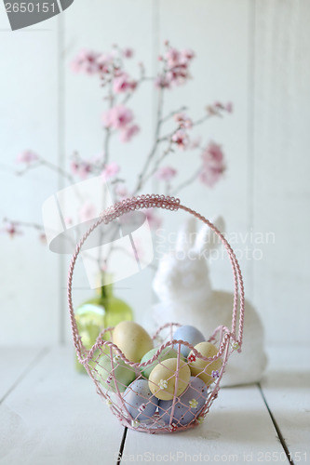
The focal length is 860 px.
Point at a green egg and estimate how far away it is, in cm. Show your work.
Pixel: (160, 358)
Endpoints: (141, 368), (174, 350)
Size in the image = √((174 - 141)² + (368 - 350)²) = 38 px
Actual size ≈ 4.2 cm
Depth = focal length × actual size / size in the image = 860 × 4.2 / 38 = 95.1 cm
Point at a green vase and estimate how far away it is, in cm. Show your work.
Pixel: (100, 316)
Endpoints: (75, 366), (113, 285)
Size in the image = √((113 - 75)² + (366 - 285)²) = 89 px
Actual size ≈ 12.7 cm
Depth = focal length × actual size / size in the image = 860 × 12.7 / 89 = 122.7 cm
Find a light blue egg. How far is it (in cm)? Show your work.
Pixel: (185, 404)
Endpoints: (164, 421), (206, 386)
Size in the image = √((206 - 164)² + (421 - 386)²) = 55 px
Actual size ≈ 5.9 cm
Depth = focal length × actual size / size in the image = 860 × 5.9 / 55 = 92.3 cm
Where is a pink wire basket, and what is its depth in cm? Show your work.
Pixel: (128, 371)
Endpoints: (155, 194), (161, 432)
Size in the image = √((161 - 155)² + (432 - 194)²) = 238 px
Actual size ≈ 26.1 cm
Depth = focal length × actual size / size in the image = 860 × 26.1 / 238 = 94.3 cm
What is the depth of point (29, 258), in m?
1.477
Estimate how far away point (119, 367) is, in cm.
94.5
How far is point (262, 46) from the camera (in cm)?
145.9
